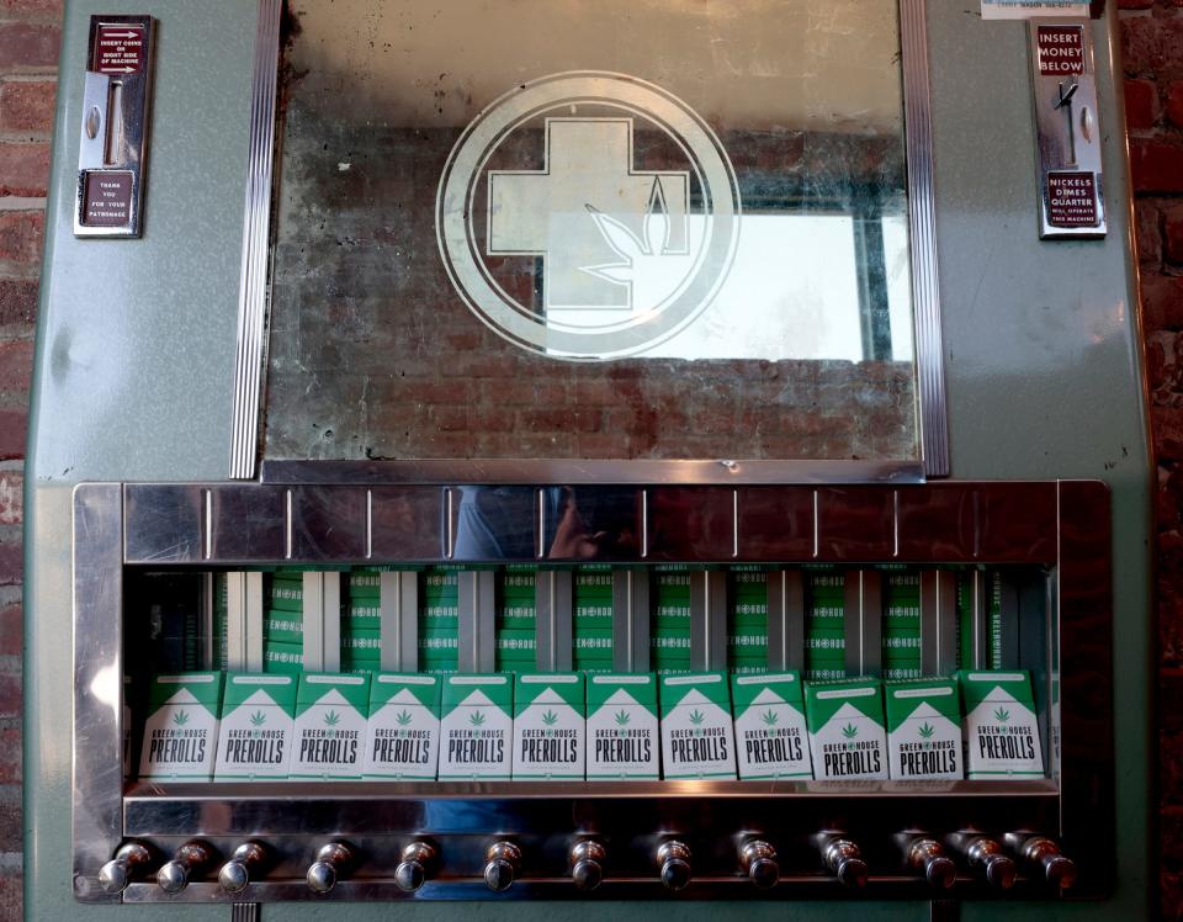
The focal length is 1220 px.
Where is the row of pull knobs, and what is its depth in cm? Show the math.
Position in the image: (594, 863)
Edge pixels: (99, 878), (1067, 863)
Size in the image = √((1067 - 99)² + (878 - 863)²) = 968 px
Actual size ≈ 71.7 cm
Distance = focal length · actual size / size in the image = 1220 · 71.7 / 968 = 90.4 cm
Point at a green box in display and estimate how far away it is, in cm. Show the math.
Position in the image: (256, 727)
Edge pixels: (247, 780), (265, 676)
Size in the image = √((265 - 247)² + (780 - 676)²) = 106 px
Actual size ≈ 8.2 cm
Distance = focal length · actual size / size in the image = 1220 · 8.2 / 106 = 94.4 cm
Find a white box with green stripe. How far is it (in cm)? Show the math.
Position in the image: (548, 726)
Edge pixels: (548, 780), (550, 673)
Size in the image = √((550 - 548)² + (780 - 673)²) = 107 px
Actual size ≈ 8.3 cm
Distance = focal length · actual size / size in the image = 1220 · 8.3 / 107 = 94.6 cm
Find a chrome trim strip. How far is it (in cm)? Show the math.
Position in the image: (581, 473)
Edge pixels: (260, 473), (921, 473)
Size in the image = 921 - 260 = 661 px
Actual size ≈ 50.5 cm
Distance = focal length · actual size / size in the image = 1220 · 50.5 / 661 = 93.2 cm
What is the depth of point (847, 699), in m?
0.940
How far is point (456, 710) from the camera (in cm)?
94.3
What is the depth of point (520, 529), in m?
0.923
